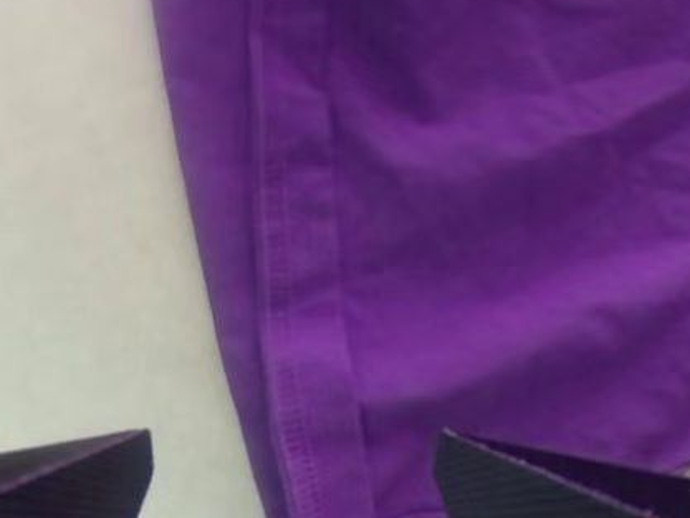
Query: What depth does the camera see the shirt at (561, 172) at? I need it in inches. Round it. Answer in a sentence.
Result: The shirt at (561, 172) lies at roughly 6 in from the camera.
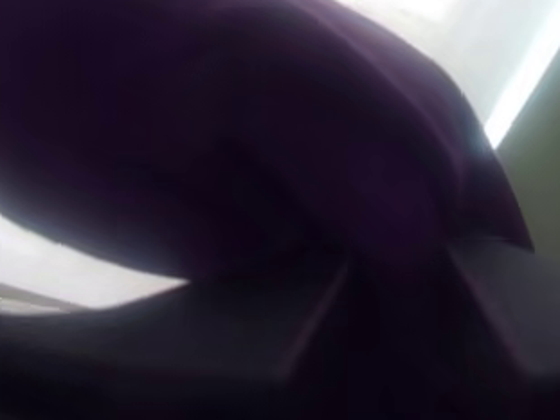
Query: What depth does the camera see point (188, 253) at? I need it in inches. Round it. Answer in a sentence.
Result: Point (188, 253) lies at roughly 4 in from the camera.
